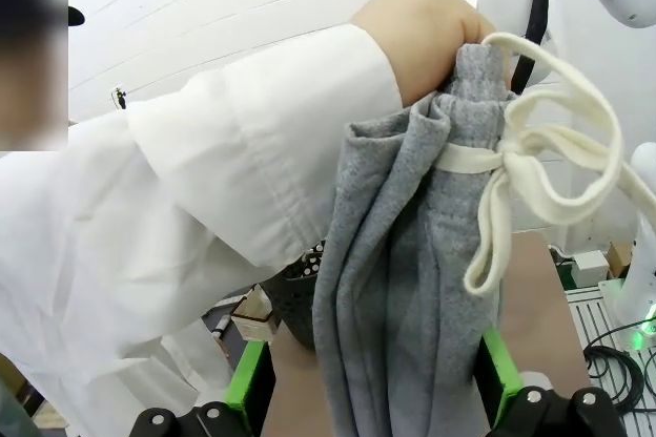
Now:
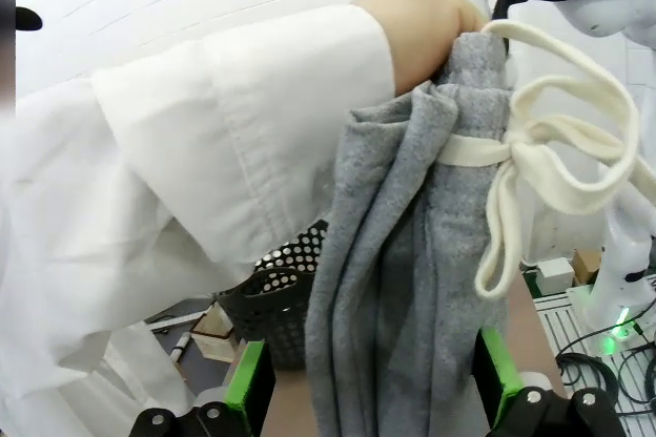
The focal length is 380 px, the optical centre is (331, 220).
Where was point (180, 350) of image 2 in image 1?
[219, 332]
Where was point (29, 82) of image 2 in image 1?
[70, 72]
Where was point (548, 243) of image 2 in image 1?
[585, 234]
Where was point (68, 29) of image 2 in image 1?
[108, 20]
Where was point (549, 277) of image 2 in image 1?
[584, 270]
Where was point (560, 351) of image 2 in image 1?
[589, 343]
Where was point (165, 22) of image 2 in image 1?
[205, 12]
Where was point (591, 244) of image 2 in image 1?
[627, 237]
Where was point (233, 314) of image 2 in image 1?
[274, 296]
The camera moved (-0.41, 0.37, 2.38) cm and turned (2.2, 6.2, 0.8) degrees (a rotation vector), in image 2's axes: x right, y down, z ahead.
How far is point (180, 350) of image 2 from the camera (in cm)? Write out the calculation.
Match in image 1: (219, 332)
Lens distortion: too large to triangulate
Depth ≈ 201.7 cm
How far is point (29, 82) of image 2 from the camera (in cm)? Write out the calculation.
Match in image 1: (70, 72)
Lens distortion: too large to triangulate
Depth ≈ 168.2 cm
